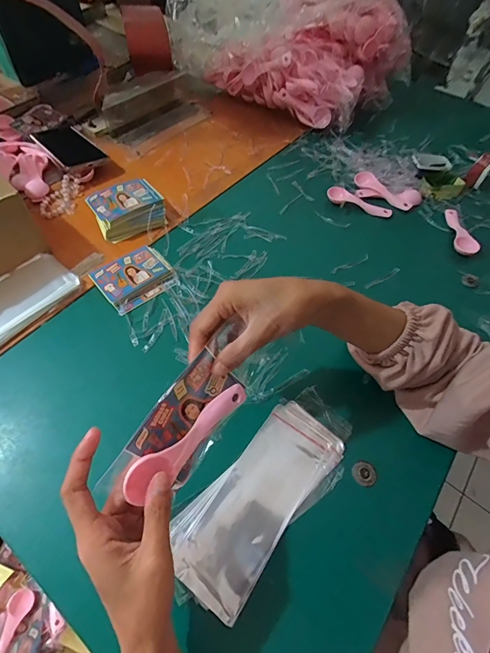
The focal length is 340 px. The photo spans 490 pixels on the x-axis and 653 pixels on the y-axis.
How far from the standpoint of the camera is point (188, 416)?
26.3 centimetres

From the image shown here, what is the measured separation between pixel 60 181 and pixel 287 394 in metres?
0.506

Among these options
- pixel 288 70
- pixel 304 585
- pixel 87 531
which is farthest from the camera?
pixel 288 70

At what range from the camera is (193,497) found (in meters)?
0.338

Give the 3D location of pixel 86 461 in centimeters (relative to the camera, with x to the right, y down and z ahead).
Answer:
(-10.7, 9.2, 22.8)

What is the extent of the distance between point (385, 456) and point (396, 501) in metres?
0.042

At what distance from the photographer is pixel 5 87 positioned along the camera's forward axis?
2.427ft

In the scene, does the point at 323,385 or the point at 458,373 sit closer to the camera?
the point at 458,373

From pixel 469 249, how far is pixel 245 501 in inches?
18.51

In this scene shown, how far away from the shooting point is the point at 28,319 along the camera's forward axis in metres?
0.432

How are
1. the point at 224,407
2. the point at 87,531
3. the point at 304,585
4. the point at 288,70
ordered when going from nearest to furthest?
the point at 87,531, the point at 224,407, the point at 304,585, the point at 288,70

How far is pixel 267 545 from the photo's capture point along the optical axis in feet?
1.031

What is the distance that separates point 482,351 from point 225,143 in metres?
0.569

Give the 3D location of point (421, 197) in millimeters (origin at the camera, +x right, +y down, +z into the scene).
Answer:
(303, -221, 578)

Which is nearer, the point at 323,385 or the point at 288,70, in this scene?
the point at 323,385

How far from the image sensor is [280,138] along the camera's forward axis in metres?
0.689

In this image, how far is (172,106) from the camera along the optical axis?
782 mm

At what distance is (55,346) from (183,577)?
0.969 ft

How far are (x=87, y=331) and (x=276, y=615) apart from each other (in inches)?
14.24

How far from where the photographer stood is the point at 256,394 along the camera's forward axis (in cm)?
39.2

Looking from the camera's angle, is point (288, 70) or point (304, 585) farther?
point (288, 70)

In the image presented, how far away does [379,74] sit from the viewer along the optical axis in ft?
2.332

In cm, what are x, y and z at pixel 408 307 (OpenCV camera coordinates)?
(15.8, -1.9, 32.6)
